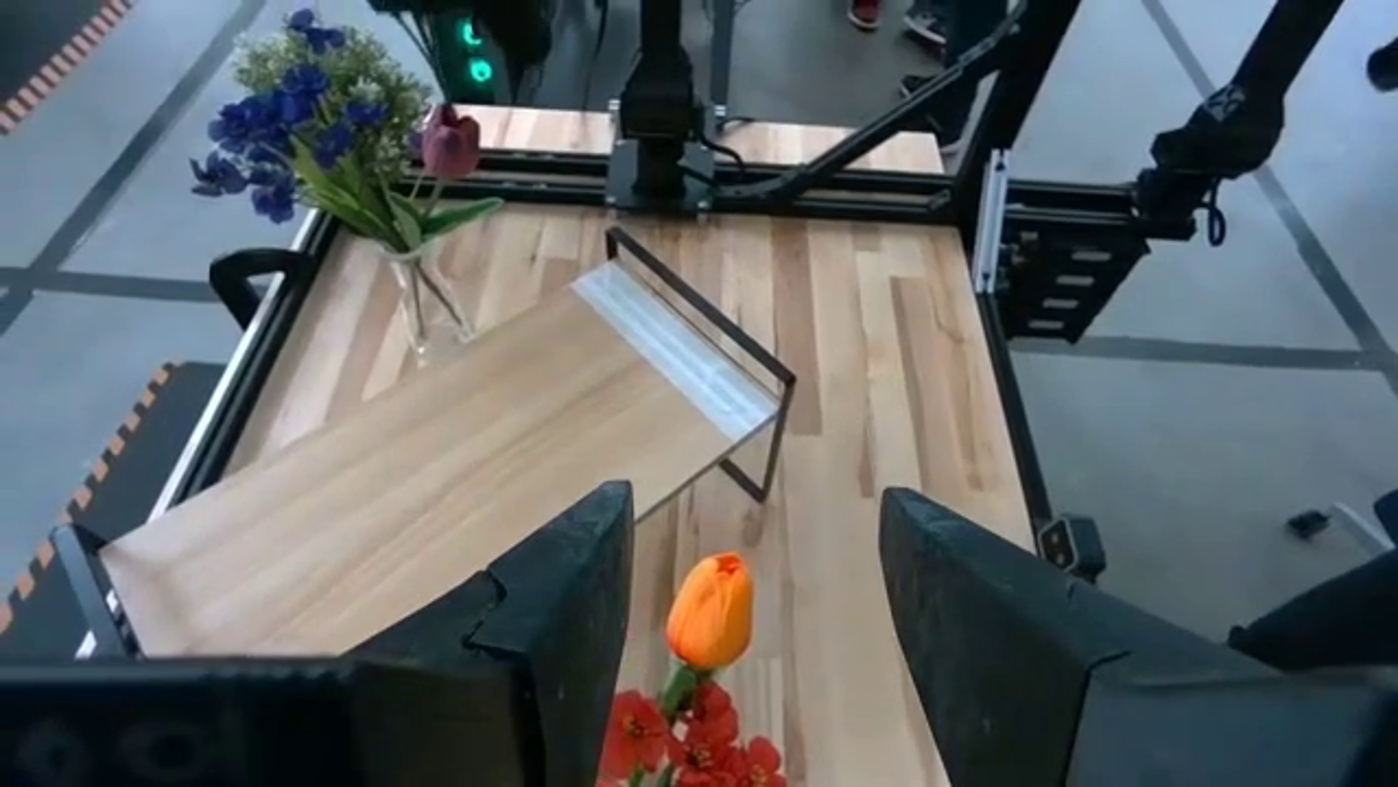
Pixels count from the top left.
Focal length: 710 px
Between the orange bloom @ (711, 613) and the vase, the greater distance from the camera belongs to the vase.
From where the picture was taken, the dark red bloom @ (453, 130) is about 17 in away.
